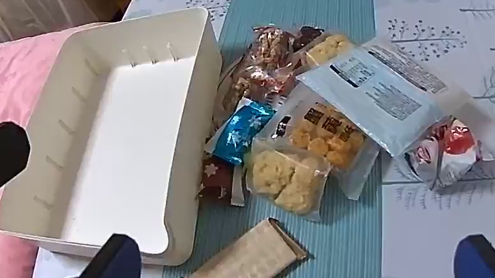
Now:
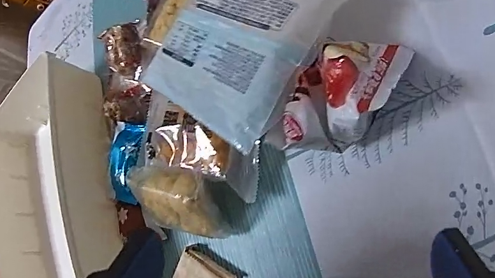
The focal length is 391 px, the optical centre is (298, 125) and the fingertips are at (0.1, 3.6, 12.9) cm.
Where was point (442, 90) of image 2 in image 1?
out of view
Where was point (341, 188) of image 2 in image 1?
[417, 216]
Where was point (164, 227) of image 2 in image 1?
[253, 193]
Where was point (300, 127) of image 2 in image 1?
[430, 157]
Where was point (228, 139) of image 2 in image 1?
[381, 145]
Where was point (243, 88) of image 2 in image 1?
[400, 117]
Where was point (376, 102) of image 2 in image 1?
[474, 164]
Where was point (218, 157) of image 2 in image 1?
[338, 158]
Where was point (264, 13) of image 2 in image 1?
[424, 80]
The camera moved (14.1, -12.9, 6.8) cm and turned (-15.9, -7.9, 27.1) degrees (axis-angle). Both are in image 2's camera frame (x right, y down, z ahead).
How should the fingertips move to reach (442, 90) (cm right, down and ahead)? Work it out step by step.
In image 1: out of view, so can't triangulate
Depth by eye ≈ 26.3 cm
Right of the camera ≈ 10.2 cm
Down from the camera ≈ -2.5 cm
Offset = (right, down, depth) - fingertips = (10.2, -2.5, 26.3) - (0.1, 3.6, 12.9) = (10.1, -6.1, 13.4) cm
Between the fingers? no
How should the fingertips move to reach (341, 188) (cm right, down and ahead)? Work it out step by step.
In image 1: (417, 216)
Lens distortion: small
With the camera's turn undone = (417, 216) rotated by (15.9, 7.9, -27.1) degrees = (481, 31)
Shift in y = 31 - 188 = -157 px
Pixels from centre = 31 - 125 = -94 px
Depth = (focal length * move down - pixels from centre * move ahead) / shift = (391 * (-12.9) - (-94) * 6.8) / (-157) = (-5043.9 - (-639.2)) / (-157) = -4404.7 / (-157) = 28.1 cm
Right of the camera = (x - centre x) * depth / focal length = (341 - 298) * 28.1 / 391 = 3.1 cm
Down from the camera = (y - centre y) * depth / focal length = (188 - 125) * 28.1 / 391 = 4.5 cm
Offset = (right, down, depth) - fingertips = (3.1, 4.5, 28.1) - (0.1, 3.6, 12.9) = (3.0, 0.9, 15.2) cm
Between the fingers? no
